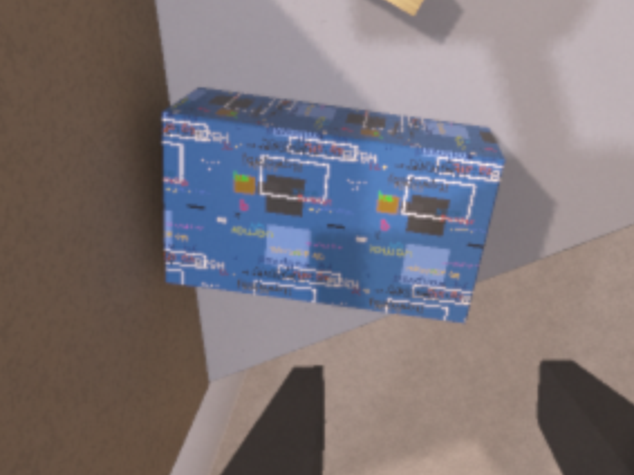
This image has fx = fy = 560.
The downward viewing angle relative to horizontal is 61 degrees.
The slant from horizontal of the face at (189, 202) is 0 degrees.
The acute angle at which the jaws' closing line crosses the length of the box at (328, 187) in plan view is 7 degrees.
